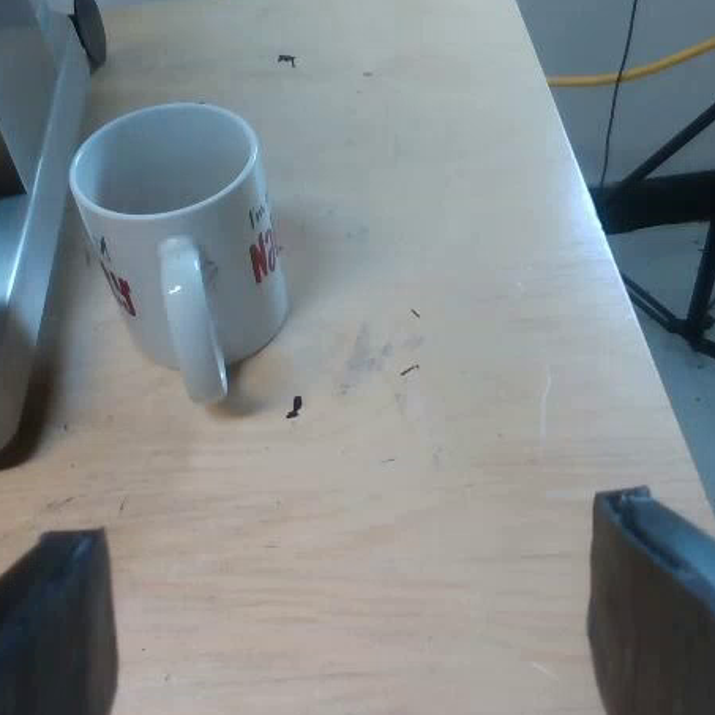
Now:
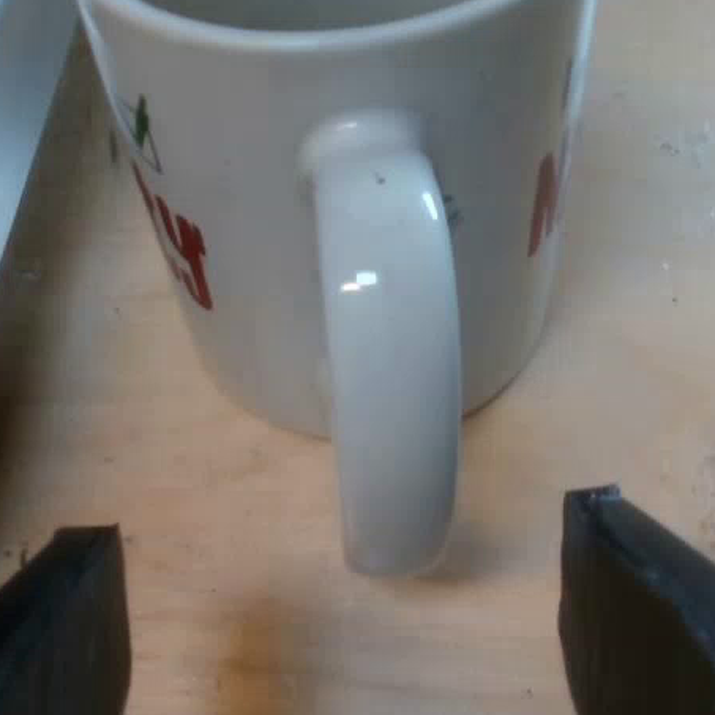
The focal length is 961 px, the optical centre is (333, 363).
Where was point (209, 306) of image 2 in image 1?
[135, 315]
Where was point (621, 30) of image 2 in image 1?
[336, 179]
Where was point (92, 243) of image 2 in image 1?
[81, 302]
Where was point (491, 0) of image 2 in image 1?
[211, 200]
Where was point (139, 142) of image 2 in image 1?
[102, 252]
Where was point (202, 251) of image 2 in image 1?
[129, 291]
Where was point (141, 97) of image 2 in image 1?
[102, 236]
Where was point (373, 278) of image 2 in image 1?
[179, 288]
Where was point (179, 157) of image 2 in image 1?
[117, 256]
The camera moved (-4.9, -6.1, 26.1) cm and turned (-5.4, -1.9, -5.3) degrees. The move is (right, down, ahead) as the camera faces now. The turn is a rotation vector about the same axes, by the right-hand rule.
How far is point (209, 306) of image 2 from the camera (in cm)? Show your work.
In image 1: (135, 315)
Lens distortion: small
Corrected for the turn = (135, 315) rotated by (5.4, 1.9, 5.3) degrees = (176, 207)
Parallax in y = 207 − 306 = -99 px
Pixels from centre = 207 − 363 = -156 px
Depth = (focal length × move down − pixels from centre × move ahead) ÷ parallax = (961 × (-6.1) − (-156) × 26.1) ÷ (-99) = (-5862.1 − (-4071.6)) ÷ (-99) = -1790.5 ÷ (-99) = 18.1 cm
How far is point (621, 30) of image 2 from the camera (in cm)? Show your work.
In image 1: (336, 179)
Lens distortion: small
Corrected for the turn = (336, 179) rotated by (5.4, 1.9, 5.3) degrees = (390, 86)
Parallax in x = 390 − 621 = -231 px
Pixels from centre = 390 − 333 = 57 px
Depth = (focal length × move right − pixels from centre × move ahead) ÷ parallax = (961 × (-4.9) − 57 × 26.1) ÷ (-231) = (-4708.9 − 1487.7) ÷ (-231) = -6196.6 ÷ (-231) = 26.8 cm
